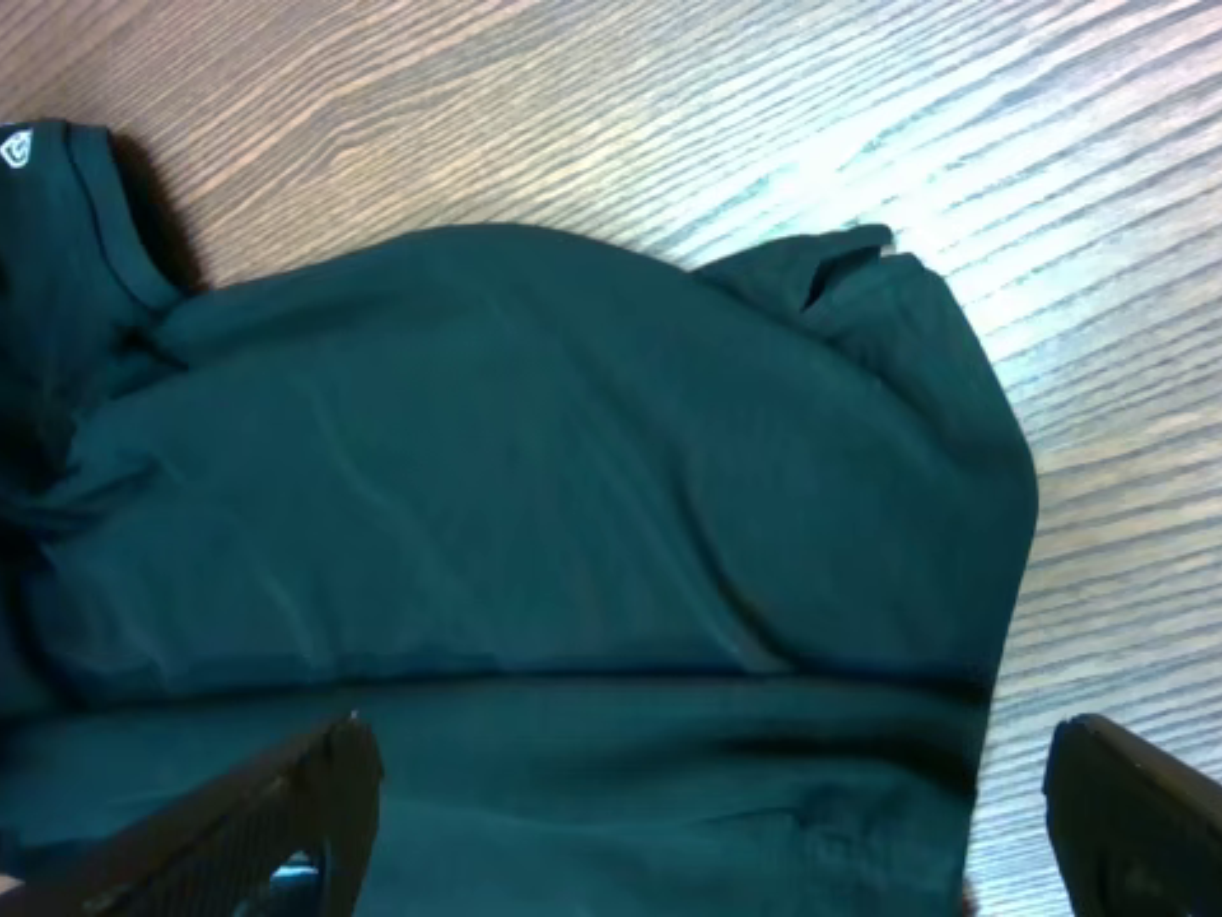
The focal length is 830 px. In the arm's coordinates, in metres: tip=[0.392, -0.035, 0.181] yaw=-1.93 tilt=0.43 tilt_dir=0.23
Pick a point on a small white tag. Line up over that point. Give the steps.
Small white tag: pixel (19, 143)
Going straight down, the gripper lands at: (853, 519)
Error right in the picture: about -0.337 m
Error up in the picture: about 0.144 m
Picture right, in the arm's axes = (cos(yaw), sin(yaw)) = (cos(-1.93), sin(-1.93)) = (-0.352, -0.936)
Picture up, in the arm's axes = (-sin(yaw), cos(yaw)) = (0.936, -0.352)
Move = error right * picture right + error up * picture up = -0.337 * (-0.352, -0.936) + 0.144 * (0.936, -0.352) = (0.253, 0.265) m
Target = tip + move = (0.392, -0.035) + (0.253, 0.265) = (0.645, 0.230) m
Distance to move = sqrt(0.253^2 + 0.265^2) = 0.366 m
Lined up to begin with (within 0.02 m)? 0.366 >= 0.02, so no
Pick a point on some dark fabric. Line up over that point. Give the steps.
Dark fabric: pixel (500, 467)
Going straight down, the gripper lands at: (853, 519)
Error right in the picture: about -0.132 m
Error up in the picture: about 0.014 m
Picture right, in the arm's axes = (cos(yaw), sin(yaw)) = (cos(-1.93), sin(-1.93)) = (-0.352, -0.936)
Picture up, in the arm's axes = (-sin(yaw), cos(yaw)) = (0.936, -0.352)
Move = error right * picture right + error up * picture up = -0.132 * (-0.352, -0.936) + 0.014 * (0.936, -0.352) = (0.060, 0.119) m
Target = tip + move = (0.392, -0.035) + (0.060, 0.119) = (0.452, 0.084) m
Distance to move = sqrt(0.060^2 + 0.119^2) = 0.133 m
Lined up to begin with (within 0.02 m)? 0.133 >= 0.02, so no
